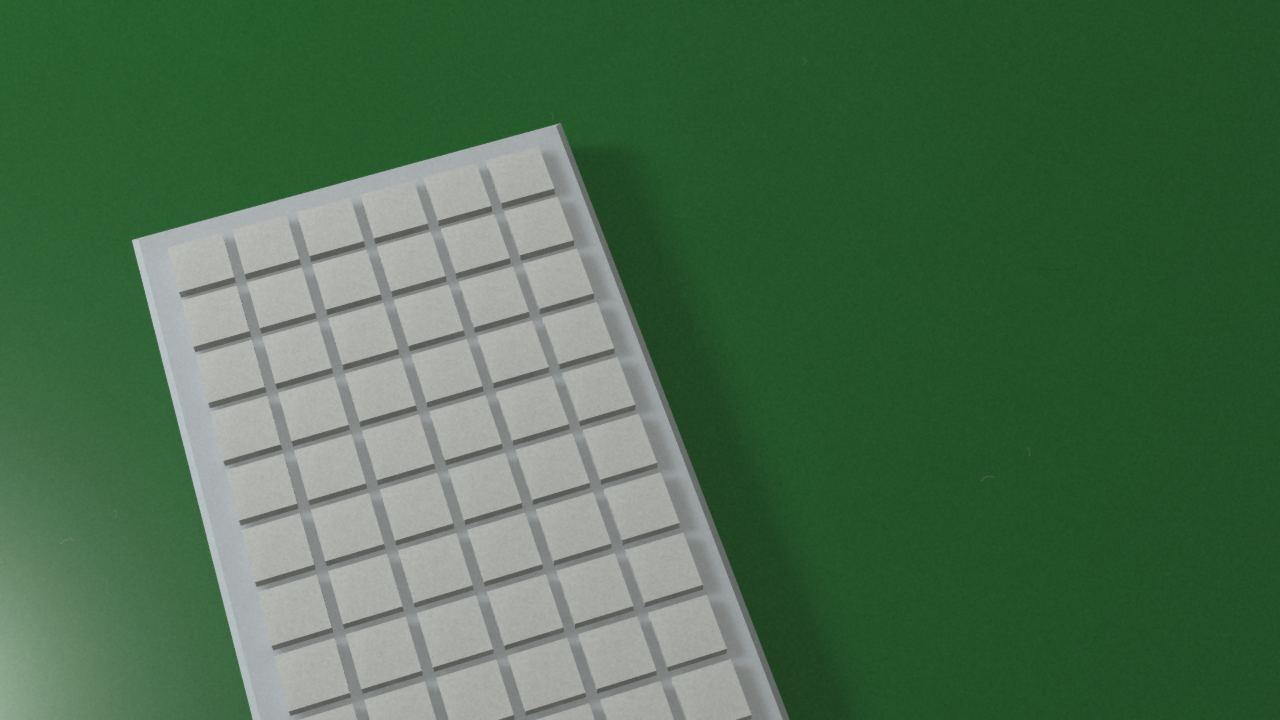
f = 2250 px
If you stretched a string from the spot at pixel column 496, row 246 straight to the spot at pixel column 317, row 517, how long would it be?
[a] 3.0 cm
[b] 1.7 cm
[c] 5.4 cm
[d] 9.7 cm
[d]
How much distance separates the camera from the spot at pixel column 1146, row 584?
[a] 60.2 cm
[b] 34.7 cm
[a]
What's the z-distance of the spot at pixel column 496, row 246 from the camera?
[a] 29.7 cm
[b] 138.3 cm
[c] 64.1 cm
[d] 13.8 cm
[c]
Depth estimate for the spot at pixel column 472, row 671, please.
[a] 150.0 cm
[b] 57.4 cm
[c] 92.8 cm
[b]
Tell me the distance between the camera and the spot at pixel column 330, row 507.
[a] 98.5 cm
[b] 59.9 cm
[b]
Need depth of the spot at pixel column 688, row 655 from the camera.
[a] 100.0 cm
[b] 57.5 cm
[b]
